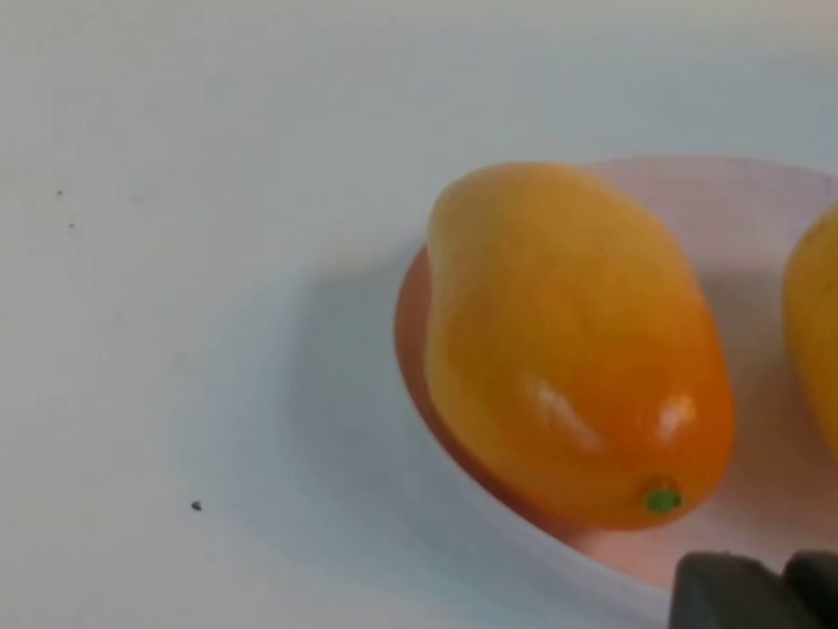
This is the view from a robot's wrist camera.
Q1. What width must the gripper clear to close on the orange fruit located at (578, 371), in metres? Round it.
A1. Approx. 0.06 m.

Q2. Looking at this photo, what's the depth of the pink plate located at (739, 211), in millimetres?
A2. Approx. 363 mm.

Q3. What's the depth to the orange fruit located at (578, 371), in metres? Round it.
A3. Approx. 0.24 m.

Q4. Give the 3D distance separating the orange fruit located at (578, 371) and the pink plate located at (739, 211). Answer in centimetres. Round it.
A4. Approx. 15 cm.

